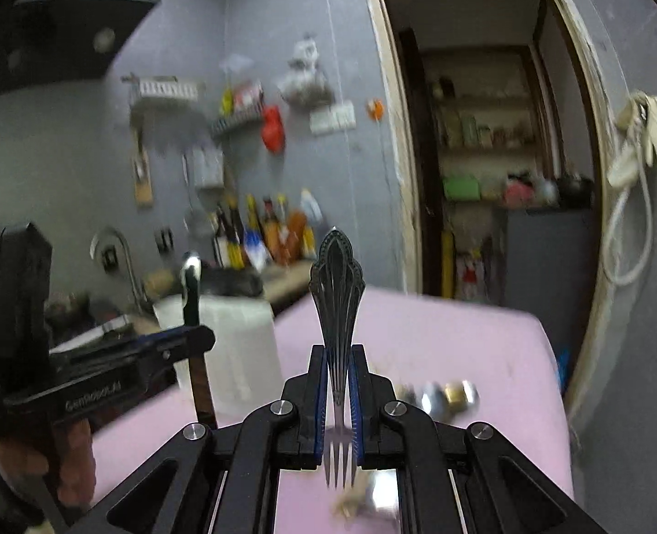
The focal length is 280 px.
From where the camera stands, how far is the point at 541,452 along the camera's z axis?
0.16 m

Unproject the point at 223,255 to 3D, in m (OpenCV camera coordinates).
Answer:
(-0.399, -0.048, 1.027)

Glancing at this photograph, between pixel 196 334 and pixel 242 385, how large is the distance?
12.3 cm

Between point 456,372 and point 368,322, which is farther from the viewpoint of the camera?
point 368,322

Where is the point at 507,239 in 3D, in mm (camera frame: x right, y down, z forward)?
(751, -124, 1015)

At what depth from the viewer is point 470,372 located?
312 mm

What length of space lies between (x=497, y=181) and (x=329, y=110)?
4.879ft

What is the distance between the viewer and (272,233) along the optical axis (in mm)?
1082

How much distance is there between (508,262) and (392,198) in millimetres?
616

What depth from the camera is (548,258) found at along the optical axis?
93.7 centimetres

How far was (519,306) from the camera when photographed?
1.05m

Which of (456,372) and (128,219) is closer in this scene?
(456,372)

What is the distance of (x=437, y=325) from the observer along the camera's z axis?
1.444ft

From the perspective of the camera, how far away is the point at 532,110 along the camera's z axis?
1.40 metres

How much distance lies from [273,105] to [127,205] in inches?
25.97

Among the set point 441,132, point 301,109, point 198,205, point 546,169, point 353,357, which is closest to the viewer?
point 353,357

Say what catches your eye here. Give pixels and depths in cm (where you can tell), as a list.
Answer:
- caddy (229,344): 24.8 cm
- fork (336,276)
- knife (193,290): 17.0 cm

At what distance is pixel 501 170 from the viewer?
5.601 feet
